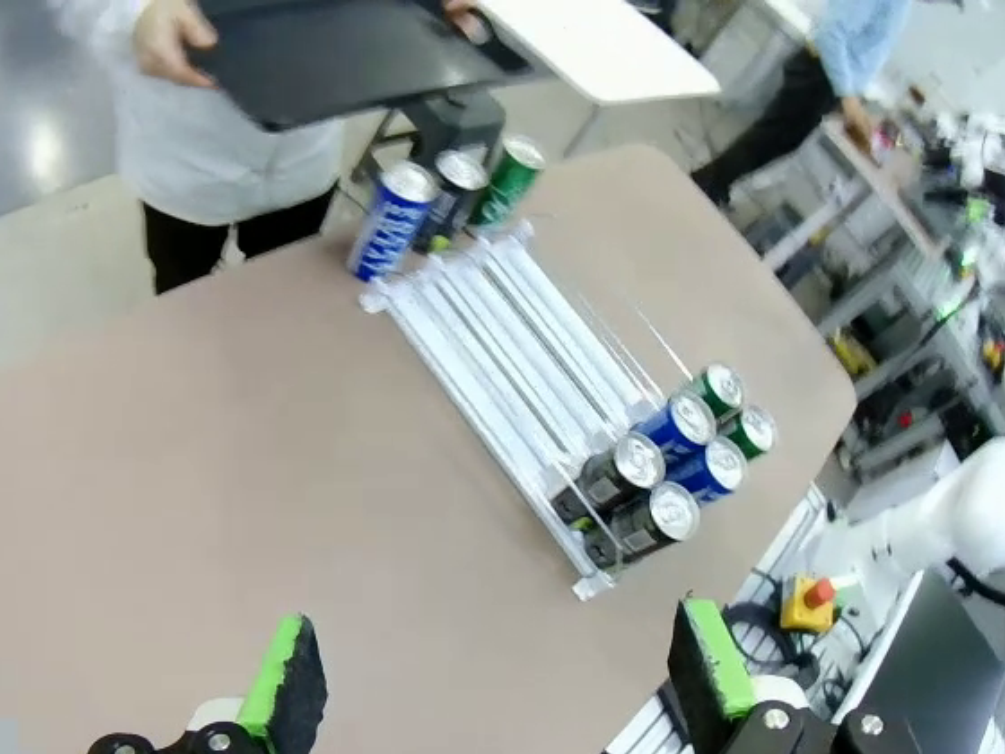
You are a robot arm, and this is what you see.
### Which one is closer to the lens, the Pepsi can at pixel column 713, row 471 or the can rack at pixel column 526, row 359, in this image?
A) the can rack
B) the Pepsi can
B

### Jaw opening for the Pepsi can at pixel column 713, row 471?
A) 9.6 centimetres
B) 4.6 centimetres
B

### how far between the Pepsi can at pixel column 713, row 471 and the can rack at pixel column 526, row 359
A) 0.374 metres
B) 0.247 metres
B

